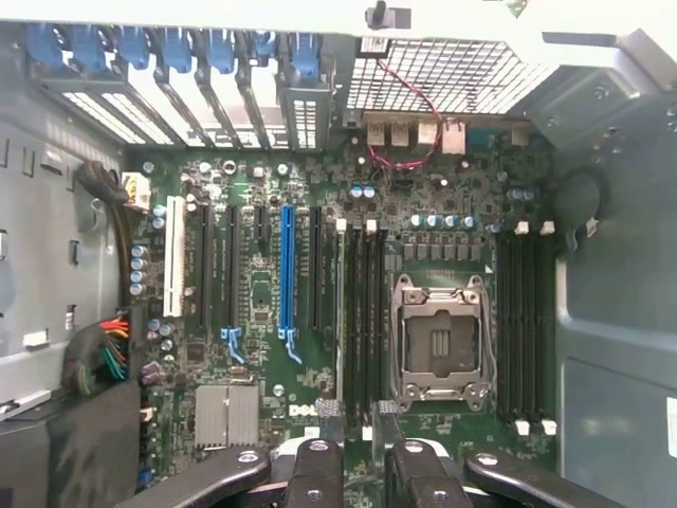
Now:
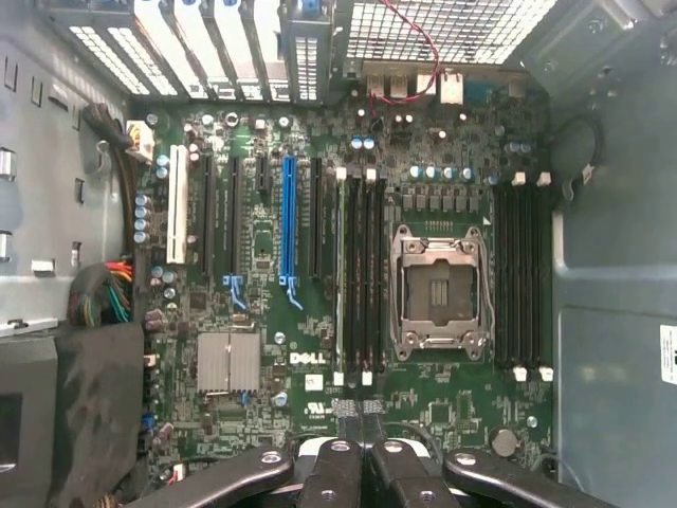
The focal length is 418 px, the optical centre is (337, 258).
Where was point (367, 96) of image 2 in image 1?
[367, 145]
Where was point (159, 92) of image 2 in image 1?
[155, 142]
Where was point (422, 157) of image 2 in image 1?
[423, 204]
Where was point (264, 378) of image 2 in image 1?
[263, 431]
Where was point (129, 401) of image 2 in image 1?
[125, 464]
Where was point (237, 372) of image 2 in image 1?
[235, 425]
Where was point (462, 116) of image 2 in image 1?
[464, 164]
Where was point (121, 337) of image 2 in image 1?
[116, 401]
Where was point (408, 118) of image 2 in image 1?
[409, 166]
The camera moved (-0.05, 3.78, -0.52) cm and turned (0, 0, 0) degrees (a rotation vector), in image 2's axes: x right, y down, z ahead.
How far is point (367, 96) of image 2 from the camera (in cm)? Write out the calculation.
In image 1: (367, 145)
Lens distortion: small
With the camera's turn undone = (367, 145) rotated by (0, 0, 0) degrees = (367, 145)
Disparity in y = 145 - 96 = 49 px
Pixels from centre = 145 - 258 = -113 px
Depth = (focal length * move down - pixels from centre * move ahead) / disparity = (418 * 3.78 - (-113) * (-0.52)) / 49 = (1580.04 - 58.76) / 49 = 1521.28 / 49 = 31.0 cm
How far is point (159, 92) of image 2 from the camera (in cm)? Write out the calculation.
In image 1: (155, 142)
Lens distortion: small
With the camera's turn undone = (155, 142) rotated by (0, 0, 0) degrees = (155, 142)
Disparity in y = 142 - 92 = 50 px
Pixels from centre = 142 - 258 = -116 px
Depth = (focal length * move down - pixels from centre * move ahead) / disparity = (418 * 3.78 - (-116) * (-0.52)) / 50 = (1580.04 - 60.32) / 50 = 1519.72 / 50 = 30.4 cm
